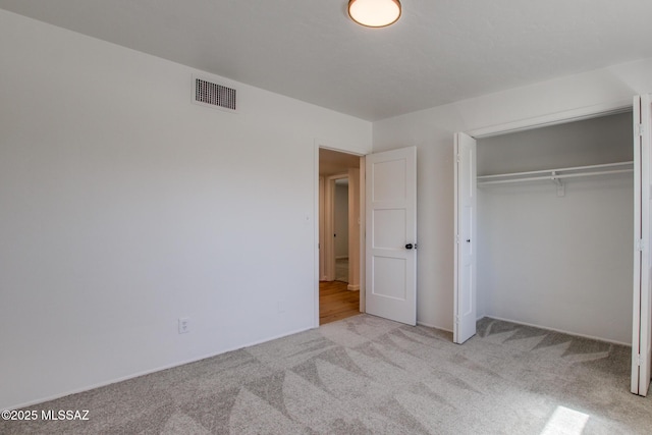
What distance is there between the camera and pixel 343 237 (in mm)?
11094

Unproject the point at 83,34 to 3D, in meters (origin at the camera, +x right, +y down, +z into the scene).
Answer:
(-1.71, -1.29, 2.34)

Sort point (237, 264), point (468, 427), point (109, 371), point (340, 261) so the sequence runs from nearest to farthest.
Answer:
1. point (468, 427)
2. point (109, 371)
3. point (237, 264)
4. point (340, 261)

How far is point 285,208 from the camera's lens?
351cm

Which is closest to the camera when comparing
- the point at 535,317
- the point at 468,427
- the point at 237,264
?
the point at 468,427

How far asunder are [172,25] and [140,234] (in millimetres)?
1519

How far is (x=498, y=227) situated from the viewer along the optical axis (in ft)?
13.4

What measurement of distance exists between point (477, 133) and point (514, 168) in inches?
34.1

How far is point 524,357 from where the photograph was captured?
2.97 metres

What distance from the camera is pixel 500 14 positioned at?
2.06 m

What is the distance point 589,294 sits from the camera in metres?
3.44

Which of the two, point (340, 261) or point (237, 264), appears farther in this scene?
point (340, 261)

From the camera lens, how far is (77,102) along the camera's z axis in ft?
7.62

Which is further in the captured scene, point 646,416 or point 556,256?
point 556,256

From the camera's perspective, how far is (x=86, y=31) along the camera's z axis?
7.54 feet

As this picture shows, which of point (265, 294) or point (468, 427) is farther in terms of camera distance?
point (265, 294)

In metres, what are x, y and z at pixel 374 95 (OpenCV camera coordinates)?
(0.50, -1.26, 3.43)

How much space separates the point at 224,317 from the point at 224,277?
1.20 feet

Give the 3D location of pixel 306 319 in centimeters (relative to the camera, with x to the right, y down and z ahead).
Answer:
(-22, 113, 369)

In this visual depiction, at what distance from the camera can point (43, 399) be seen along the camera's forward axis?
7.20 feet

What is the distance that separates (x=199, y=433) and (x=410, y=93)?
3.31 meters

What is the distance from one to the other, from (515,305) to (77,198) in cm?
449

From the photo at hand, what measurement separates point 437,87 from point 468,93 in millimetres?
393
